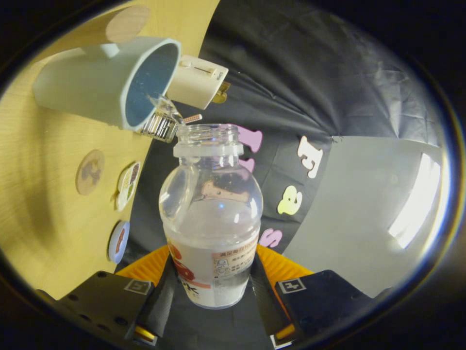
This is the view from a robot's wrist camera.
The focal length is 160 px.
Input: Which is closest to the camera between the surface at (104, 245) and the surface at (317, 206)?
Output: the surface at (104, 245)
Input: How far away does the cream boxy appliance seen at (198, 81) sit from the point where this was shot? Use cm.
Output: 34.6 cm
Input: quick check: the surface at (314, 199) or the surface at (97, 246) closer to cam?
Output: the surface at (97, 246)
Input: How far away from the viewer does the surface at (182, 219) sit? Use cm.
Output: 8.1 cm
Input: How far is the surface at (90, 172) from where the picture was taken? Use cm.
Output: 16.0 cm
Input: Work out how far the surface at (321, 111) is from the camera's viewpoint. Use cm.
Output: 94.5 cm
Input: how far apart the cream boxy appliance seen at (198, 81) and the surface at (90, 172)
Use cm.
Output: 35.6 cm
